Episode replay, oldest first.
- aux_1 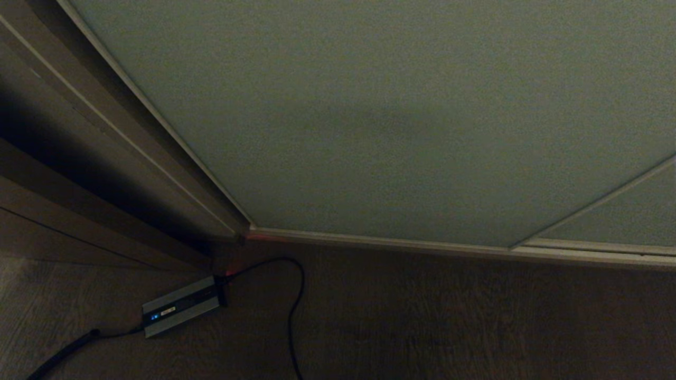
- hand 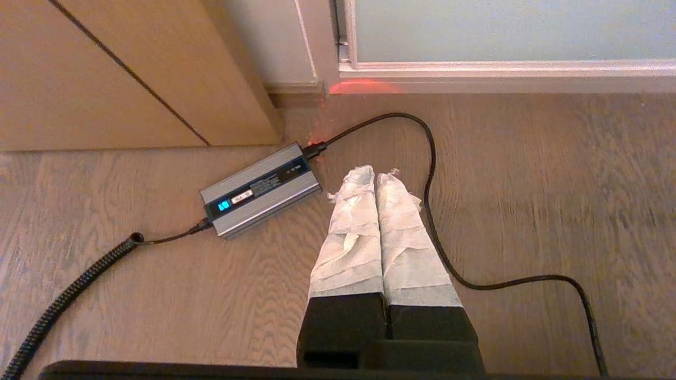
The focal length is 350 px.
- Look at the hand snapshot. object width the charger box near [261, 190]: 11.1 centimetres
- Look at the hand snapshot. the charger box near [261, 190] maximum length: 22.6 centimetres
